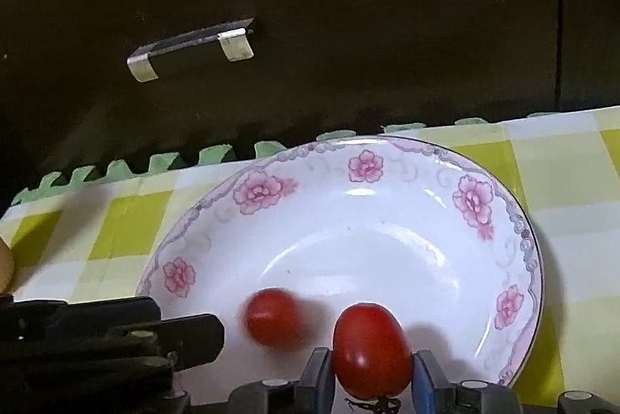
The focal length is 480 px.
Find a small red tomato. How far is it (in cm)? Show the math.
Location: (274, 318)
Edges: (243, 327), (306, 312)
Size in pixels = √((306 − 243)² + (327 − 312)²) = 65 px
Actual size ≈ 2.9 cm
Depth = focal length × actual size ÷ size in pixels = 480 × 2.9 ÷ 65 = 21.4 cm
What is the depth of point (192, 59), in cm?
26.8
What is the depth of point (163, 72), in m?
0.275
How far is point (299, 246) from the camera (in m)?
0.245
